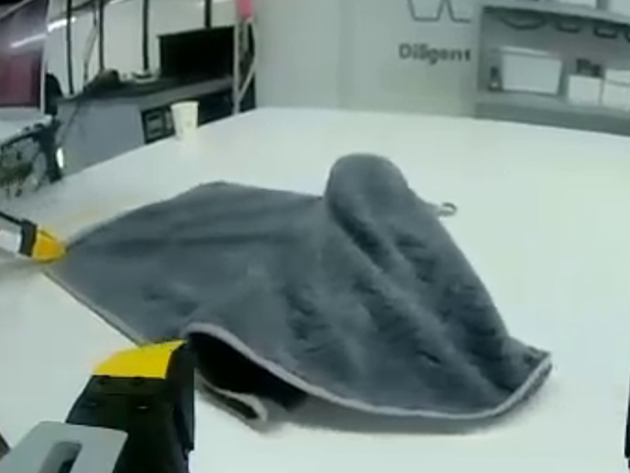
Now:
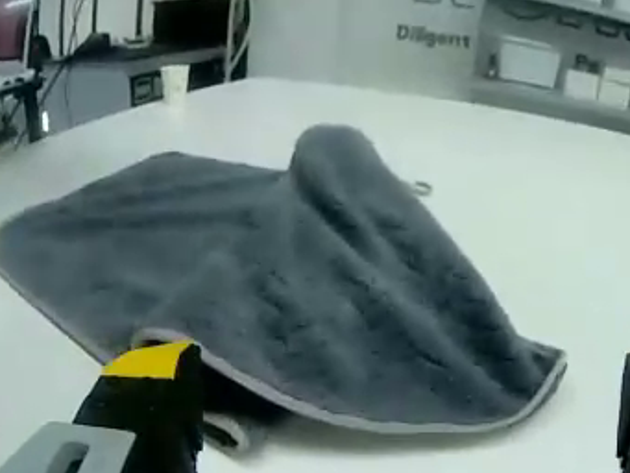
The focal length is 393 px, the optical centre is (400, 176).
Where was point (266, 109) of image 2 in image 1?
[277, 139]
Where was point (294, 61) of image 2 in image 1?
[301, 87]
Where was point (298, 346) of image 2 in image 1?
[317, 343]
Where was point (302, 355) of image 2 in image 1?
[319, 350]
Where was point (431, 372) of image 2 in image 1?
[429, 361]
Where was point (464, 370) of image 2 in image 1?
[458, 358]
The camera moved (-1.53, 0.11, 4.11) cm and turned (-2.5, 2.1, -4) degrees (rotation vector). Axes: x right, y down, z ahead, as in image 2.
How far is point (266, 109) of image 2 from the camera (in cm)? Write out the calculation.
Same point in image 1: (277, 139)
Lens distortion: too large to triangulate
Estimated depth ≈ 69.1 cm
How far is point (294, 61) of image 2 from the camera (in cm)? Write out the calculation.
Same point in image 1: (301, 87)
Lens distortion: too large to triangulate
Estimated depth ≈ 270.6 cm
